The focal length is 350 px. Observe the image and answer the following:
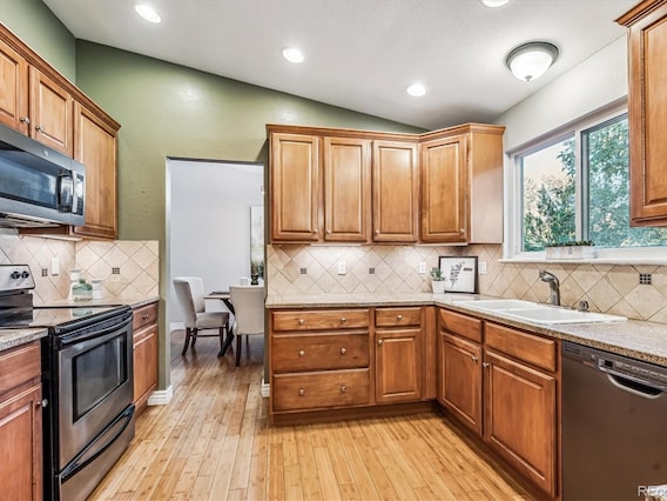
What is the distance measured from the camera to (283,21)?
2263 millimetres

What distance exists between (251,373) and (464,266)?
2472 millimetres

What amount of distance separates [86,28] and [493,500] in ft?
13.8

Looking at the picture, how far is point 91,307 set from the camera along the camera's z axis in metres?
2.21

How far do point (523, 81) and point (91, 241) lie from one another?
11.9 feet

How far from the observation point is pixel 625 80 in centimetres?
195

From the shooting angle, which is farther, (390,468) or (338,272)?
(338,272)

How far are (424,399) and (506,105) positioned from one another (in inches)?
97.1

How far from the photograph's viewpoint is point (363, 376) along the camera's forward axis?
269 cm

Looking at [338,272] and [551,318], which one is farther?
[338,272]

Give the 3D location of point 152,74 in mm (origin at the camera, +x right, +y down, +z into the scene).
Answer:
(-1563, -1513, 3082)

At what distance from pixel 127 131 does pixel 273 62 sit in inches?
54.3

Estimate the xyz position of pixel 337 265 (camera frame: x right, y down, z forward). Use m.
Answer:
(0.04, 0.14, 3.28)

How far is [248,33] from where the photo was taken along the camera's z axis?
247 centimetres

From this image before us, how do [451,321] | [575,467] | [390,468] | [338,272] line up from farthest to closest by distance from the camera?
[338,272]
[451,321]
[390,468]
[575,467]

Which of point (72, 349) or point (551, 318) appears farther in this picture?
point (551, 318)

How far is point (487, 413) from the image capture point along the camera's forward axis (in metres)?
2.14

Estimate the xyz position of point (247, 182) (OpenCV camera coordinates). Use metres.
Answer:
(-1.55, -1.22, 6.42)

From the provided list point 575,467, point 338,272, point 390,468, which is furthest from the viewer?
point 338,272

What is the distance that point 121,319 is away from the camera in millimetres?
2221

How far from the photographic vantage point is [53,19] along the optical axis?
269 cm

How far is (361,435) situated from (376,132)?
7.87 ft

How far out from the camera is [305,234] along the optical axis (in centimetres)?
295
